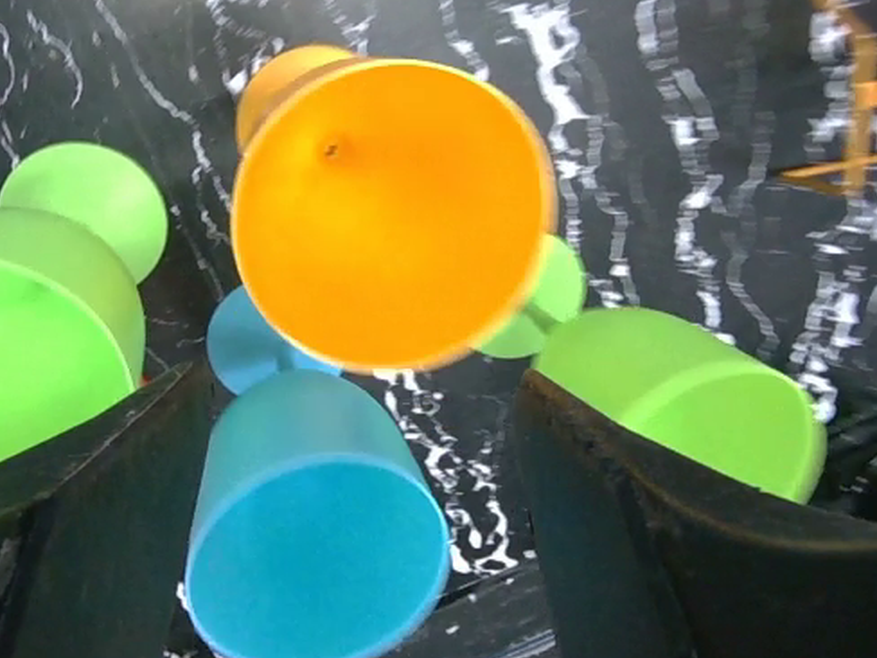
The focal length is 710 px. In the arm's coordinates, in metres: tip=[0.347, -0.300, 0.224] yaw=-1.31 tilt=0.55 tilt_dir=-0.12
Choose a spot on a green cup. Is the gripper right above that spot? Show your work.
Green cup: at (646, 367)
Going straight down, the gripper lands at: (311, 264)
Gap right in the image ≈ 0.106 m
Gap up in the image ≈ -0.036 m
Image right, in the arm's axes = (cos(yaw), sin(yaw)) = (cos(-1.31), sin(-1.31)) = (0.258, -0.966)
Image up, in the arm's axes = (-sin(yaw), cos(yaw)) = (0.966, 0.258)
Move = gap right · image right + gap up · image up = 0.106 · (0.258, -0.966) + (-0.036) · (0.966, 0.258) = (-0.007, -0.112) m
Goal = tip + move = (0.347, -0.300) + (-0.007, -0.112) = (0.340, -0.412) m
Length of the move = √((-0.007)² + (-0.112)²) = 0.112 m
Lined up (within 0.02 m)? 0.112 ≥ 0.02, so no
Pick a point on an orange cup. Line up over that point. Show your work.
Orange cup: at (394, 202)
Going straight down, the gripper lands at: (311, 264)
Gap right in the image ≈ 0.034 m
Gap up in the image ≈ 0.011 m
Image right, in the arm's axes = (cos(yaw), sin(yaw)) = (cos(-1.31), sin(-1.31)) = (0.258, -0.966)
Image up, in the arm's axes = (-sin(yaw), cos(yaw)) = (0.966, 0.258)
Move = gap right · image right + gap up · image up = 0.034 · (0.258, -0.966) + 0.011 · (0.966, 0.258) = (0.019, -0.030) m
Goal = tip + move = (0.347, -0.300) + (0.019, -0.030) = (0.366, -0.330) m
Length of the move = √(0.019² + (-0.030)²) = 0.036 m
Lined up before the move (within 0.02 m)? 0.036 ≥ 0.02, so no
